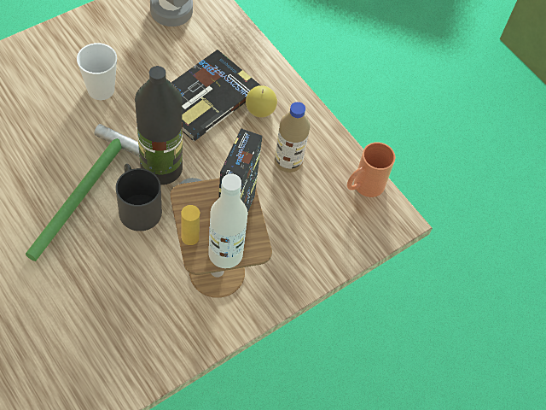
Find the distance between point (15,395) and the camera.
5.2 ft
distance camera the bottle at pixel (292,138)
5.8 ft
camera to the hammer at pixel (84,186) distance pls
5.9 ft
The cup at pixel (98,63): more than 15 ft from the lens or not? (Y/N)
N
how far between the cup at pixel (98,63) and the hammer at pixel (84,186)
1.0 ft
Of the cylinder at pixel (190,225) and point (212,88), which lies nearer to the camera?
the cylinder at pixel (190,225)
